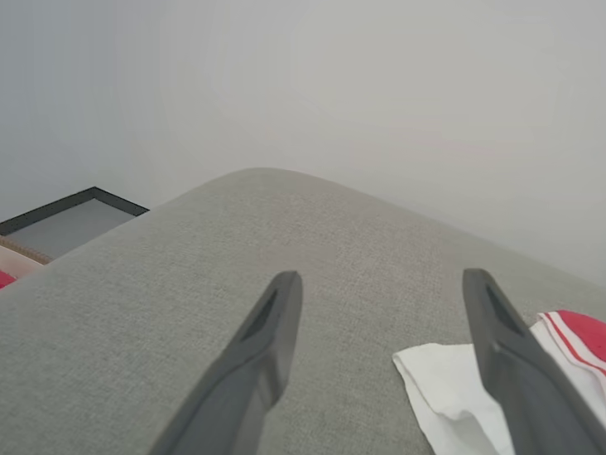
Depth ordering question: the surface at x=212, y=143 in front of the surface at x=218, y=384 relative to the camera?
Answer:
No.
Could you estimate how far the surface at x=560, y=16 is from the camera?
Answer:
Approx. 46.0 centimeters.
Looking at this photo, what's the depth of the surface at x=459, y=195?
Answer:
Approx. 64.4 centimeters.
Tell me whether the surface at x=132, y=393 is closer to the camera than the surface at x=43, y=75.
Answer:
Yes.
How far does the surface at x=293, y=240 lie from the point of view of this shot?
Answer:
Approx. 37.8 centimeters.
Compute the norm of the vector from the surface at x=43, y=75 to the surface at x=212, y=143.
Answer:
Approx. 33.9 centimeters.
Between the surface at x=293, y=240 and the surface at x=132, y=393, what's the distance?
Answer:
Approx. 17.5 centimeters.
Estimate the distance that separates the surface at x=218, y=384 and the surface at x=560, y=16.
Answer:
Approx. 60.0 centimeters.
